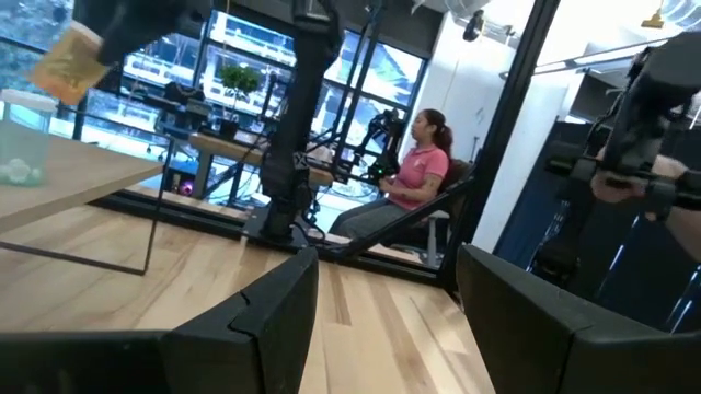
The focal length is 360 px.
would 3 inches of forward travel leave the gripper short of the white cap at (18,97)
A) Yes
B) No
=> A
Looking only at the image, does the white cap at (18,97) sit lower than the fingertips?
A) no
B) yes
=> A
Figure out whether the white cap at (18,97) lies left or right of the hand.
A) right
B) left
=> B
